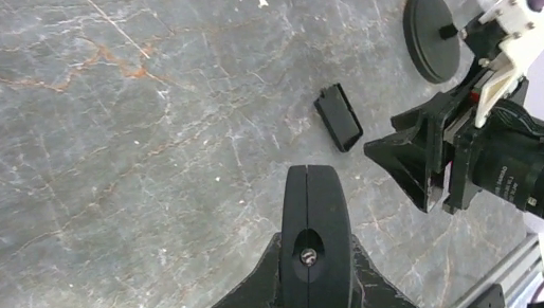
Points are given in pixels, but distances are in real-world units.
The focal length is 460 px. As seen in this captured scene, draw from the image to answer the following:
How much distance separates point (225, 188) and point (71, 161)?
0.11m

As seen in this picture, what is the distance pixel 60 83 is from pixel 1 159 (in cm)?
5.3

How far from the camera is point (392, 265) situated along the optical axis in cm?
45.9

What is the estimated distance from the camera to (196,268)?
1.022 feet

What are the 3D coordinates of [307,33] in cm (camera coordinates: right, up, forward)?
(3.3, 10.9, 42.0)

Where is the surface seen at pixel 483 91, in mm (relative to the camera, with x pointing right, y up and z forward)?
(121, 36, 251)

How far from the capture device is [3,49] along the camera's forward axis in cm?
25.9

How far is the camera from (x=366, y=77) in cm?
47.2

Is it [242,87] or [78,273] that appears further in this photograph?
[242,87]

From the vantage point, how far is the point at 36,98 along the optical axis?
0.869 feet

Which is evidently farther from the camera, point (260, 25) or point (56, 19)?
point (260, 25)

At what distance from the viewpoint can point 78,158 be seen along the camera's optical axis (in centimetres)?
27.4

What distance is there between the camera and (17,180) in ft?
0.83

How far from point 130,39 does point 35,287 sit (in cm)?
15.8

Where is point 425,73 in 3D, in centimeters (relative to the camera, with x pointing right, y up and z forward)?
(18.8, 9.8, 54.5)

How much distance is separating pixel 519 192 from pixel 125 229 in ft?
0.80

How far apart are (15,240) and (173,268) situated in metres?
0.09

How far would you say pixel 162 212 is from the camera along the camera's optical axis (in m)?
0.30

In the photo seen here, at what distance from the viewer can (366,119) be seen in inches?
18.19

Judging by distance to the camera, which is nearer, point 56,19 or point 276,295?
point 276,295

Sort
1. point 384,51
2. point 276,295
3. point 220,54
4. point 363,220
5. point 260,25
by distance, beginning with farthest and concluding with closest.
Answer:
point 384,51 > point 363,220 > point 260,25 > point 220,54 > point 276,295

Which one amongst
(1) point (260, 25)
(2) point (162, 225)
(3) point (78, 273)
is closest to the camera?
(3) point (78, 273)

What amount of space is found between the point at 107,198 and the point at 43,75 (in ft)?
0.25
